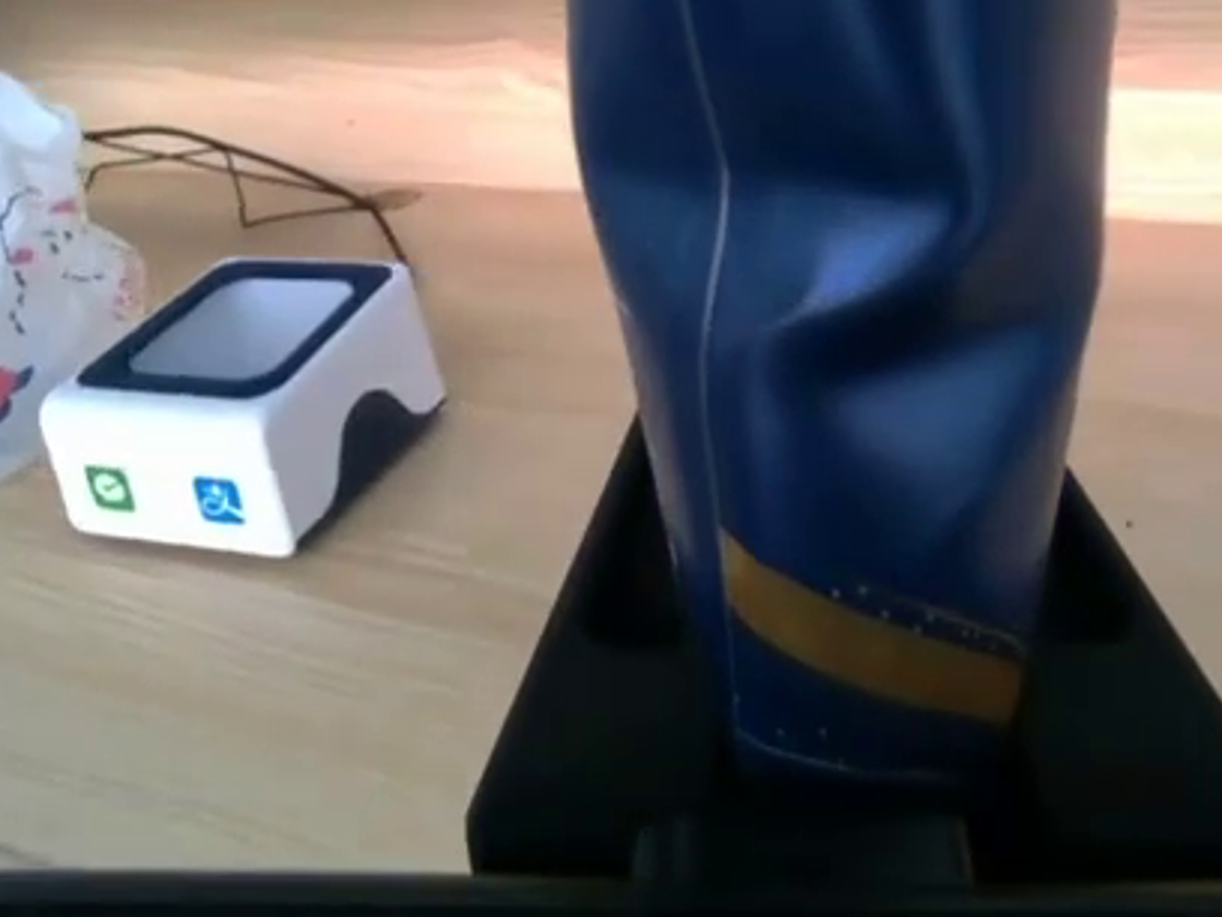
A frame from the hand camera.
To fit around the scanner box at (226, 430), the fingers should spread 14.5 centimeters.
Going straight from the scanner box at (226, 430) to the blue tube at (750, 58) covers 32.0 centimeters.
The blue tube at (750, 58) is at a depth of 5.1 centimeters.
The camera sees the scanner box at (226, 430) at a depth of 32.0 centimeters.
